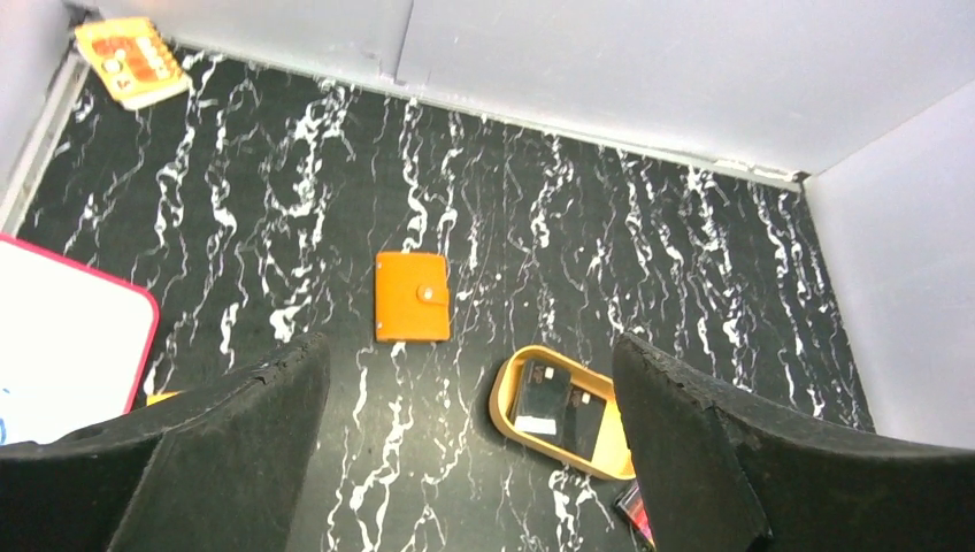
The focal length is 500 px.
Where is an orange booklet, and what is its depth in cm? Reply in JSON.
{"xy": [123, 48], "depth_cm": 57.6}
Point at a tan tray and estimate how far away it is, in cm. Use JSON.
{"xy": [611, 465], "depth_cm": 57.1}
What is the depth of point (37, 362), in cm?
37.2
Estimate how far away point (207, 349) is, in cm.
49.3
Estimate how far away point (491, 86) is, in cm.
71.2
